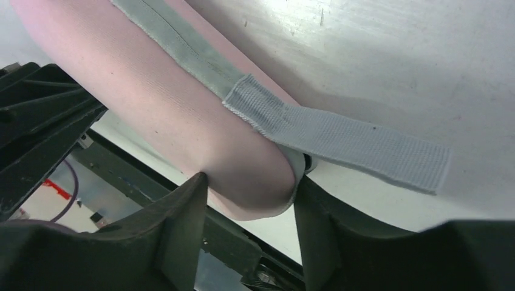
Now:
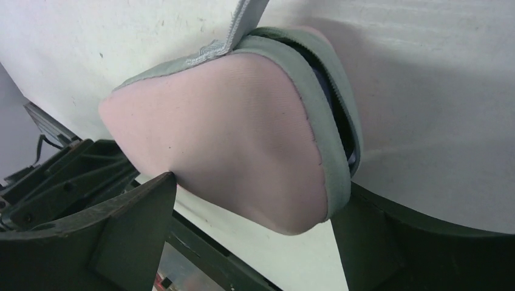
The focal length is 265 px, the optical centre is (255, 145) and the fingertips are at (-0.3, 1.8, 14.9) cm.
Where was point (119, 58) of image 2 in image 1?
out of view
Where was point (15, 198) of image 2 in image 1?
out of view
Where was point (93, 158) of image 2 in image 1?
[40, 84]
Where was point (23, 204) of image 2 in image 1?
out of view
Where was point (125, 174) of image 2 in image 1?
[89, 106]
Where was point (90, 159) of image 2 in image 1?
[35, 85]
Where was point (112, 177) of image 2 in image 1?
[70, 110]
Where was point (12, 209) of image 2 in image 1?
out of view
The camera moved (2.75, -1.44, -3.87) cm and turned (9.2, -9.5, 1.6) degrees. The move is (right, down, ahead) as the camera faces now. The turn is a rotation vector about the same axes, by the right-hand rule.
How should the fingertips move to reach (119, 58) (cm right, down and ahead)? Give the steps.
Same point in image 1: out of view, so can't triangulate
Depth ≈ 23.3 cm
Right of the camera ≈ -12.1 cm
Down from the camera ≈ -7.7 cm
From the fingertips = (right, down, depth) − fingertips = (-12.1, -7.7, 23.3) − (-0.3, 1.8, 14.9) = (-11.8, -9.5, 8.4) cm
Is that point where the fingertips would close? no
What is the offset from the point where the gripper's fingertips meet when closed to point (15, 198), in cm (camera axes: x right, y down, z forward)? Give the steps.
Same point in image 1: out of view, so can't triangulate
Depth ≈ 21.0 cm
Right of the camera ≈ -19.4 cm
Down from the camera ≈ 4.3 cm
From the fingertips = (right, down, depth) − fingertips = (-19.4, 4.3, 21.0) − (-0.3, 1.8, 14.9) = (-19.1, 2.5, 6.1) cm
Is that point where the fingertips would close? no
